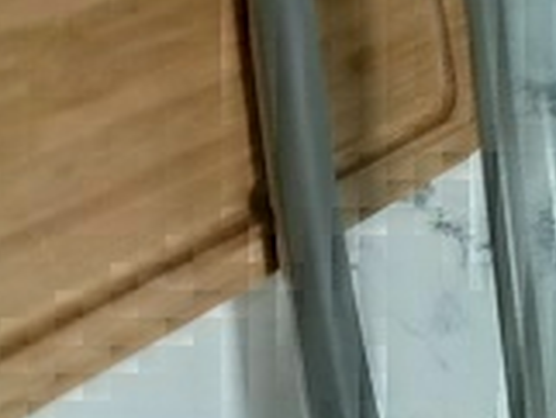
* **the spot at pixel [229, 388] behind the spot at pixel [519, 233] (depth):** 0.04 metres
* **distance from camera to the spot at pixel [43, 160]:** 0.24 metres
* **depth to the spot at pixel [461, 101]:** 0.34 metres
* **the spot at pixel [429, 46] depth value:** 0.33 metres
